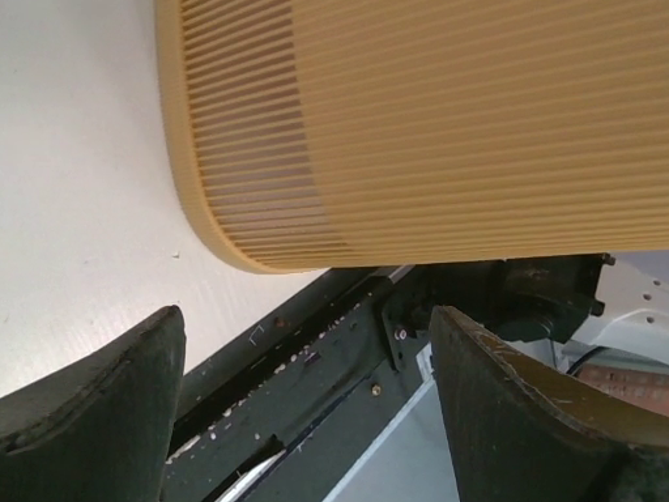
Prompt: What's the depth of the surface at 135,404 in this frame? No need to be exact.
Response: 105 millimeters.

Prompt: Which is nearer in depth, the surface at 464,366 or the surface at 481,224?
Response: The surface at 464,366.

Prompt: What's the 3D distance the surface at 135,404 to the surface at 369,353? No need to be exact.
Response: 385 millimeters.

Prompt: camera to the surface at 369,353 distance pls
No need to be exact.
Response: 479 millimeters.

